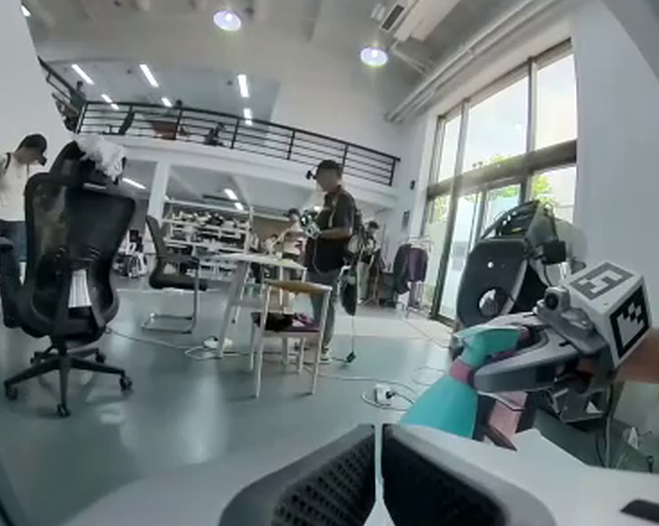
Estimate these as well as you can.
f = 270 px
viewer distance to the spot at 510,383 ... 0.18 m
foreground pick, the spot at 365,72 vs the spot at 571,155 ... the spot at 571,155
straight-line distance the spot at 510,383 to the spot at 273,223 ... 7.22 m
the spot at 404,311 vs the spot at 273,223 farther ... the spot at 273,223
the spot at 164,464/the spot at 200,194 farther from lens ... the spot at 200,194
the spot at 365,72–the spot at 200,194 distance ... 5.40 m
